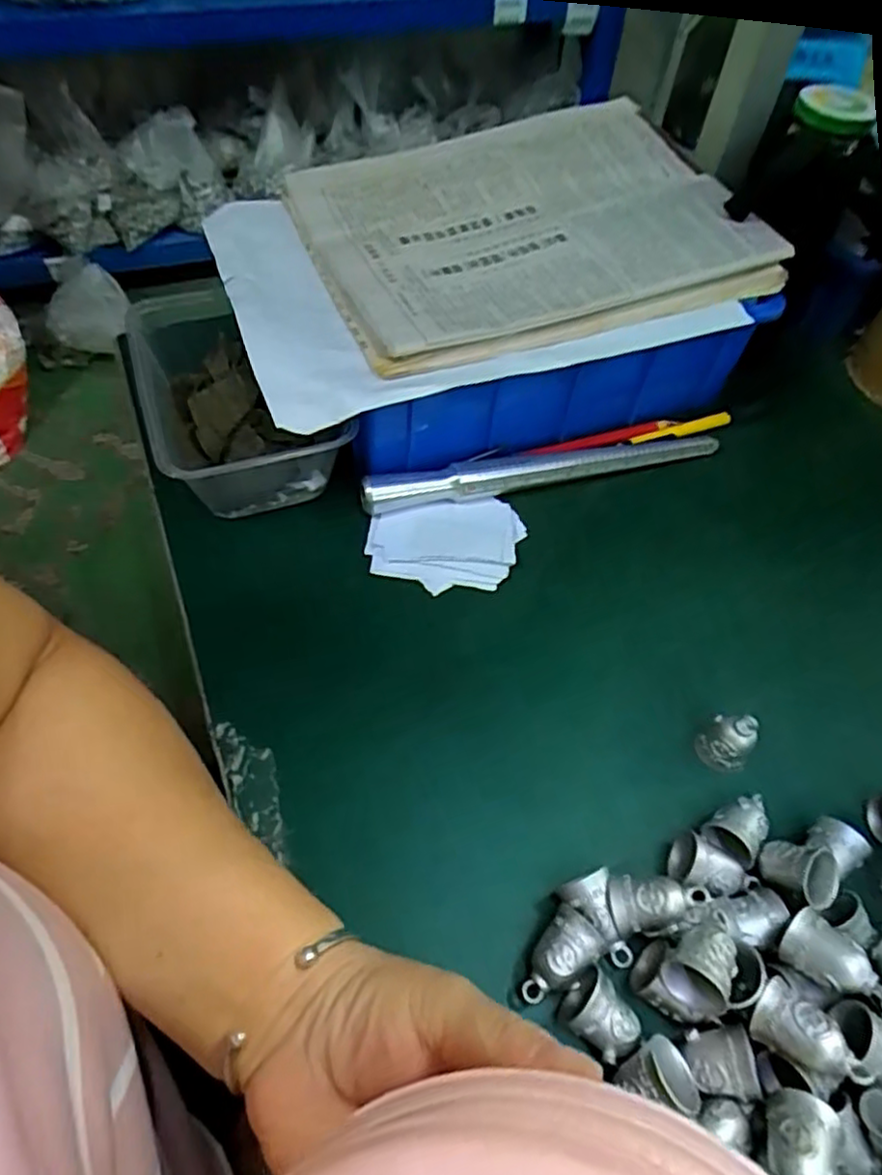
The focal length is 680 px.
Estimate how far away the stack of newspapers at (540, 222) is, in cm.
42.9
